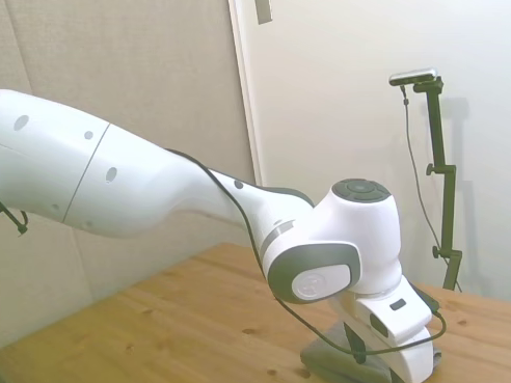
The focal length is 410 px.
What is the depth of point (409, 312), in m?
0.497
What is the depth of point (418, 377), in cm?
50.4
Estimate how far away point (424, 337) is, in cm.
50.0
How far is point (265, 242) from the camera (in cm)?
50.0
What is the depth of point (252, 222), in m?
0.555
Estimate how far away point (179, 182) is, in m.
0.425
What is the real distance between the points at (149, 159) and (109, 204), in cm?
5.6
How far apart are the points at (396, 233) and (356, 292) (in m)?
0.092
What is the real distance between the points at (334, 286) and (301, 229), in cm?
7.6
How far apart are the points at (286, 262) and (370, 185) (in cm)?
13.6
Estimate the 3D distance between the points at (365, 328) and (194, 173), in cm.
32.3
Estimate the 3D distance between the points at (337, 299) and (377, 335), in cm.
9.4
